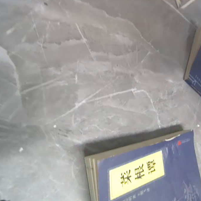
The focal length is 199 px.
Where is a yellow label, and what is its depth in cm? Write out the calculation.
Pixel: (137, 175)
Opposite edges: (130, 162), (141, 186)
Apparent size = sqrt((141 - 130)^2 + (186 - 162)^2) = 26 px
Physical size: about 3.3 cm
Distance from the camera = focal length * physical size / apparent size = 199 * 3.3 / 26 = 25.3 cm
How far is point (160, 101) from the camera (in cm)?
31.8
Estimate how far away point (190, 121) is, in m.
0.346
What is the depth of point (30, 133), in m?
0.205
